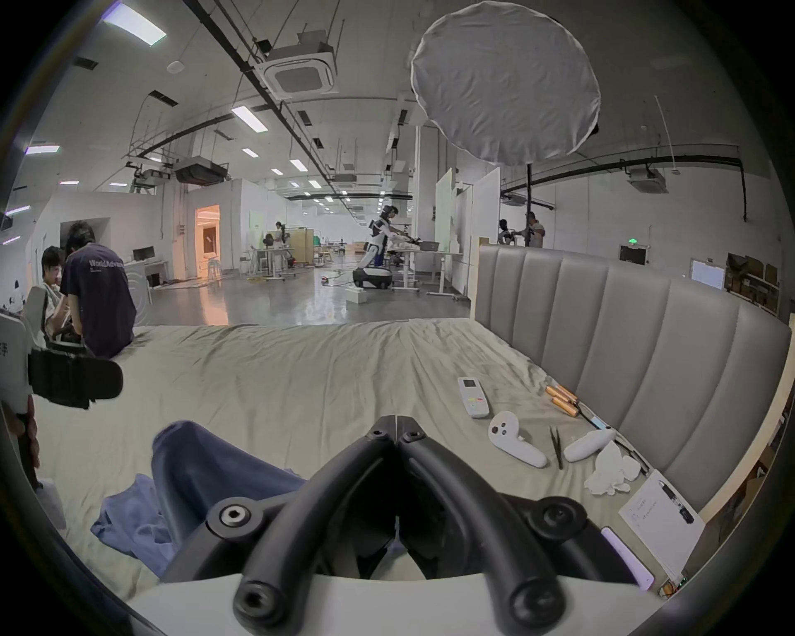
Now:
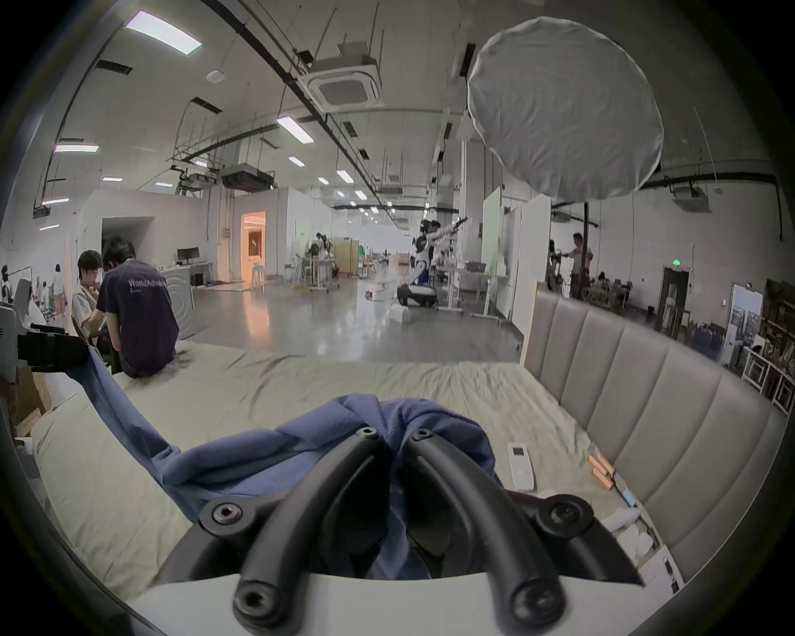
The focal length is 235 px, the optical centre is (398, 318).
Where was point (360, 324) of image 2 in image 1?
[317, 309]
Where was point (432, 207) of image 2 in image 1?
[387, 194]
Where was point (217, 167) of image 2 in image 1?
[171, 162]
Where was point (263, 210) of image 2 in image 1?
[216, 203]
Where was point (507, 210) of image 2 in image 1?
[459, 191]
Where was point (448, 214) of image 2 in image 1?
[402, 201]
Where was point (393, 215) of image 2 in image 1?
[349, 204]
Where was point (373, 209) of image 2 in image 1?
[327, 198]
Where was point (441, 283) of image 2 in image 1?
[397, 267]
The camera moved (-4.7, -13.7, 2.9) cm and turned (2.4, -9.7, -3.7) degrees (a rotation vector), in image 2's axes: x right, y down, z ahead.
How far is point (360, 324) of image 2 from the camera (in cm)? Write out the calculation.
In image 1: (317, 309)
Lens distortion: small
With the camera's turn undone = (317, 309) rotated by (-2.4, 9.7, 3.7) degrees = (360, 315)
Disparity in y = 315 - 324 = -9 px, too small to triangulate
Depth ≈ 313.6 cm
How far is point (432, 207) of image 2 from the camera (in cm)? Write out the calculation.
In image 1: (387, 194)
Lens distortion: too large to triangulate
Depth ≈ 665.4 cm
